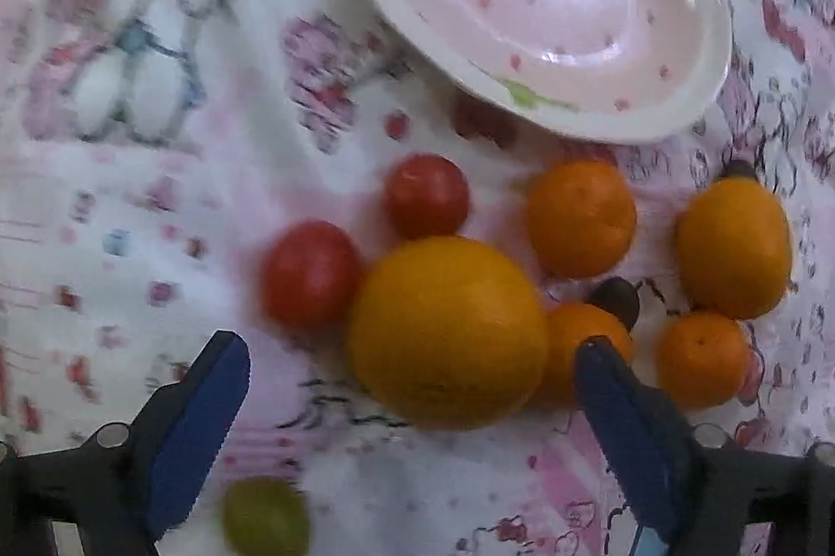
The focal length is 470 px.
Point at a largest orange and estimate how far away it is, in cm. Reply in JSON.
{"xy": [446, 328], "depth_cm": 12.1}
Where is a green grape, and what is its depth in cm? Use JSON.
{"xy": [264, 513], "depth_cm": 11.8}
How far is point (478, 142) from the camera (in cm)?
17.8
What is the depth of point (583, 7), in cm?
20.5
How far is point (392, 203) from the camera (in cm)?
15.3
